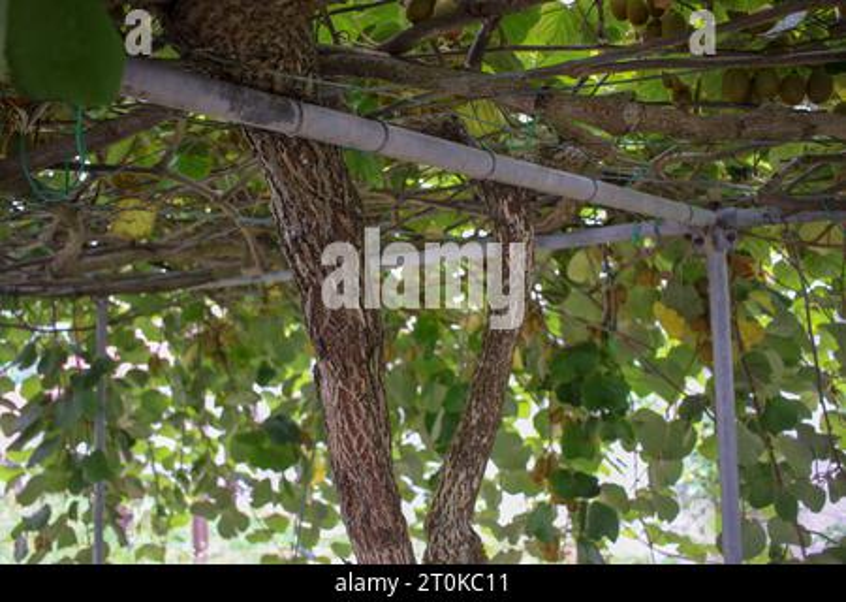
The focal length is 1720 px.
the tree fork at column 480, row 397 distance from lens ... 471.9 cm.
